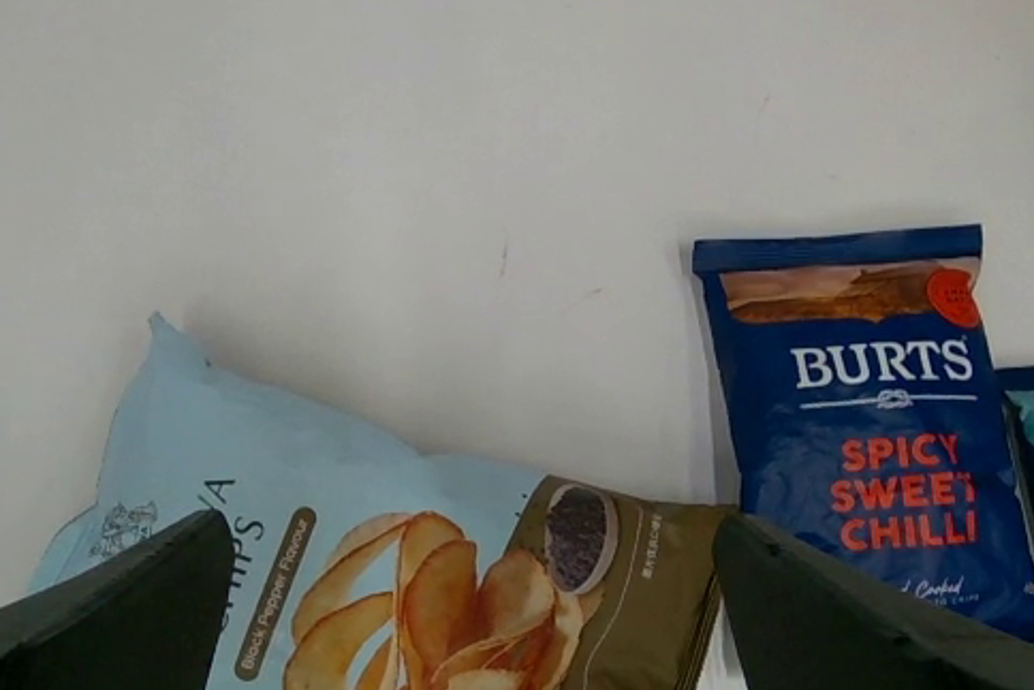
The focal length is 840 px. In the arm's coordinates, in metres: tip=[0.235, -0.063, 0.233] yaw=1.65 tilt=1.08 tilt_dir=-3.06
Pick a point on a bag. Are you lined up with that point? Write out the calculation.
Bag: pixel (460, 650)
Where the gripper would land if lowered vertically: (488, 575)
Gap right in the image ≈ -0.009 m
Gap up in the image ≈ -0.025 m
Image right, in the arm's axes = (cos(yaw), sin(yaw)) = (cos(1.65), sin(1.65)) = (-0.079, 0.997)
Image up, in the arm's axes = (-sin(yaw), cos(yaw)) = (-0.997, -0.079)
Move = gap right × image right + gap up × image up = -0.009 × (-0.079, 0.997) + (-0.025) × (-0.997, -0.079) = (0.026, -0.007) m
Goal = tip + move = (0.235, -0.063) + (0.026, -0.007) = (0.261, -0.070) m
Length of the move = √(0.026² + (-0.007)²) = 0.027 m
Lined up (within 0.02 m)? 0.027 ≥ 0.02, so no
